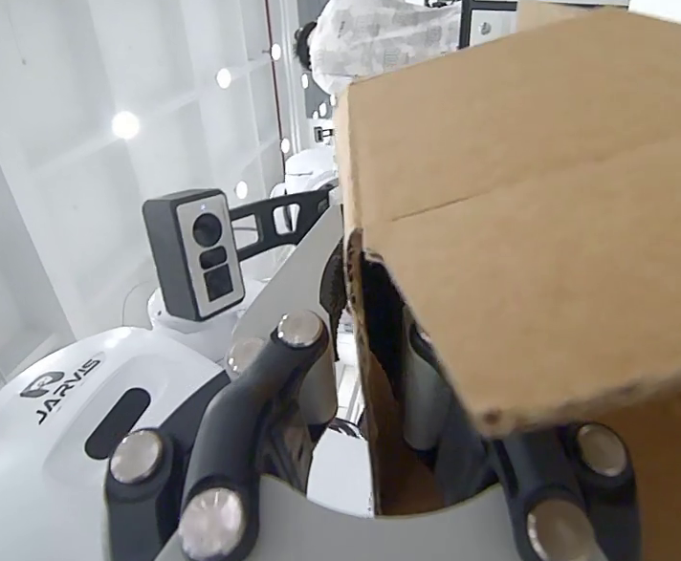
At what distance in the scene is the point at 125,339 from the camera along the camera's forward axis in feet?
1.639

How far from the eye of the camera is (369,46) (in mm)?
1295

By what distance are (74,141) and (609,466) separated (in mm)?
5452

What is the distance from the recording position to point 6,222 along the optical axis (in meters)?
4.215

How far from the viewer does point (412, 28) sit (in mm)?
1267

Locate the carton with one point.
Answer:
[665,226]

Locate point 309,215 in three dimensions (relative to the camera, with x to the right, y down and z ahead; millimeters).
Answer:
(-24, -43, 317)

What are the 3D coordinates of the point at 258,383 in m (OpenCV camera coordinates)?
(-0.014, 0.017, 0.084)

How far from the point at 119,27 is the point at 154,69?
578mm

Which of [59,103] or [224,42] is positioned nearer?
[59,103]

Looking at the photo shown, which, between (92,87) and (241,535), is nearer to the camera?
(241,535)

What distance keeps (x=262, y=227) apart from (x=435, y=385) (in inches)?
9.56

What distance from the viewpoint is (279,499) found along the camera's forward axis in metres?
0.070

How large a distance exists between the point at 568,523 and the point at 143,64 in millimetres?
6163

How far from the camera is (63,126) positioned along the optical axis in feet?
14.813

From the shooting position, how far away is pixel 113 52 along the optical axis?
4.867 m

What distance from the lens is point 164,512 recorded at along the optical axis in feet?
0.238

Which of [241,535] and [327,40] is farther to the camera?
[327,40]
